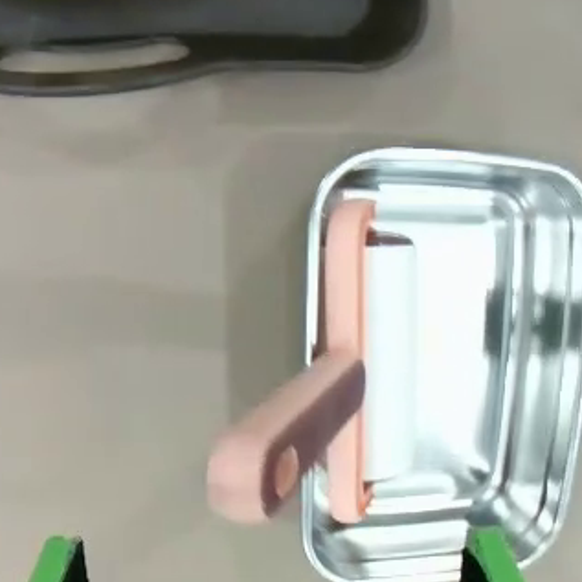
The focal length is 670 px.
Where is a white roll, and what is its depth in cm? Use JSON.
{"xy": [390, 257], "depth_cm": 25.9}
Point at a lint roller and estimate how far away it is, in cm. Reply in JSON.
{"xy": [346, 410], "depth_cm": 23.2}
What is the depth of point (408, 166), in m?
0.254
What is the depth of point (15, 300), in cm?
29.4
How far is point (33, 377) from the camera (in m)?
0.303
